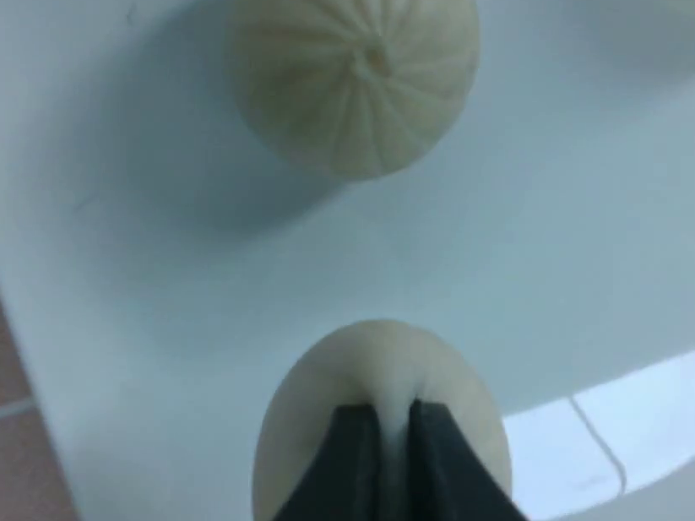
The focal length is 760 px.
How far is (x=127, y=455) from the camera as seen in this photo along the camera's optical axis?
188mm

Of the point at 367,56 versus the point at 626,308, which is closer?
the point at 367,56

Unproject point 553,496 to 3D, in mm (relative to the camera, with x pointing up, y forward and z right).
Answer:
(-64, 205, 55)

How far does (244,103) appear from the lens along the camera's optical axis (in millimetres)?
151

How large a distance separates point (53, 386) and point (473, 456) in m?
0.120

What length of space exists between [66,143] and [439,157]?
86mm

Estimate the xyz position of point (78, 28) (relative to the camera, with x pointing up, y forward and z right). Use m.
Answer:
(0.050, 0.167, -0.058)

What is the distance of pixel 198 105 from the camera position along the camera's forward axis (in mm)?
174

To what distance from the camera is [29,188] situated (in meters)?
0.172

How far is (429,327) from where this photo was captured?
0.191 m

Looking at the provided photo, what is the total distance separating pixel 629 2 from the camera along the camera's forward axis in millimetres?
181

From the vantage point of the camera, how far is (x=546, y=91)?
0.183m

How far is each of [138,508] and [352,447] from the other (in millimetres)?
112

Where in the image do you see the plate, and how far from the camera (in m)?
[576, 241], 0.192 m

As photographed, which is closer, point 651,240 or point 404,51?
point 404,51

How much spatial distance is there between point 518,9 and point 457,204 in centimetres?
4.8

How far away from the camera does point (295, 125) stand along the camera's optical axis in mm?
144

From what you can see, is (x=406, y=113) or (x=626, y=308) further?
(x=626, y=308)
